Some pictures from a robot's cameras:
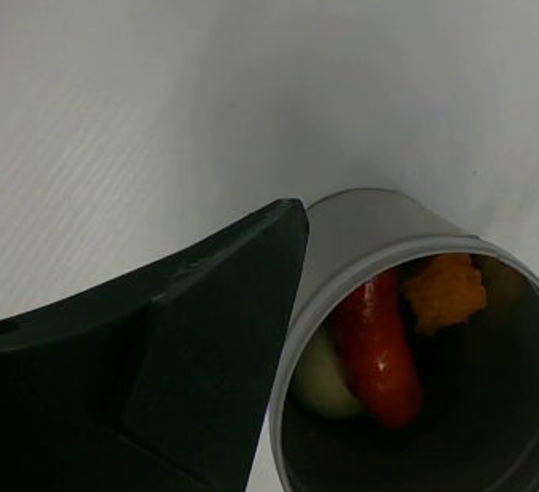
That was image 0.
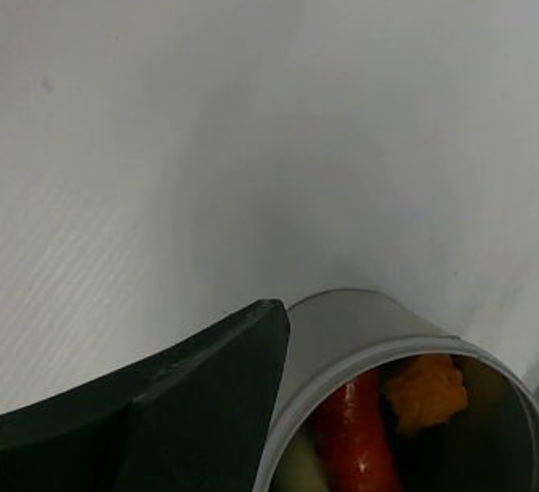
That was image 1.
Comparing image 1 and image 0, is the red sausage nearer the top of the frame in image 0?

yes

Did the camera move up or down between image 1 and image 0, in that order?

down

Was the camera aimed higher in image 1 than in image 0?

yes

